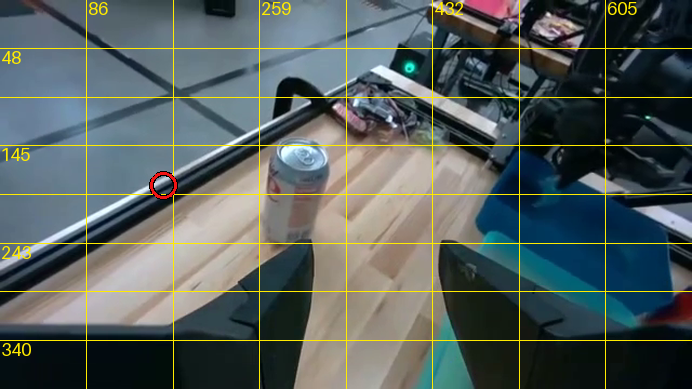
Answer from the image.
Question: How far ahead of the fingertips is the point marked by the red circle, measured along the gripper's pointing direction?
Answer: 316 mm

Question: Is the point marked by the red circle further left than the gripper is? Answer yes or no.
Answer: yes

